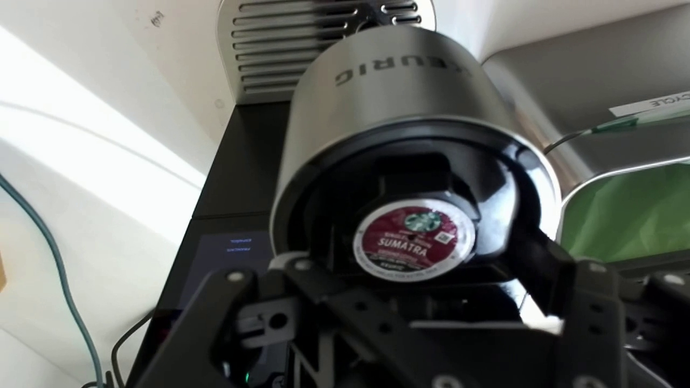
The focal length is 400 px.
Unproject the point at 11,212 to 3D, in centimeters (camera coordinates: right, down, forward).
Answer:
(-45.9, 2.3, 53.9)

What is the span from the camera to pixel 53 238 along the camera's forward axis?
0.579 meters

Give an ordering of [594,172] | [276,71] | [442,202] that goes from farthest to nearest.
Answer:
[276,71]
[594,172]
[442,202]

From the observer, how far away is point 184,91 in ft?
1.421

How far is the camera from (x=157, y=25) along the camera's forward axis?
38.6 centimetres

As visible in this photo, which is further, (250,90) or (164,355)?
(250,90)

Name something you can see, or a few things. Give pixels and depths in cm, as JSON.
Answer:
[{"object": "coffee pod", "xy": [413, 239], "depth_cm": 16.8}, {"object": "chamber", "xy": [414, 183], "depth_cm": 14.8}]

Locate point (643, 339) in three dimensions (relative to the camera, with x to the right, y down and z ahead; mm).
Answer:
(85, 41, 114)

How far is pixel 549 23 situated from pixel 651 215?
20.6 cm

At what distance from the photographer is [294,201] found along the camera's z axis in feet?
0.497

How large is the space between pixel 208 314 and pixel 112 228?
0.562m

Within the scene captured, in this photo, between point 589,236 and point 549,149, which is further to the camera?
point 589,236

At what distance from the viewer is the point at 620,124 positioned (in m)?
0.278

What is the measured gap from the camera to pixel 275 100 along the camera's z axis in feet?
1.308

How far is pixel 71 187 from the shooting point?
1.694 ft

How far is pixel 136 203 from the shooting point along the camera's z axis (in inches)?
21.21

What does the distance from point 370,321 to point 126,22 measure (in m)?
0.417

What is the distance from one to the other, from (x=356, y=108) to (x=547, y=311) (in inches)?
3.81
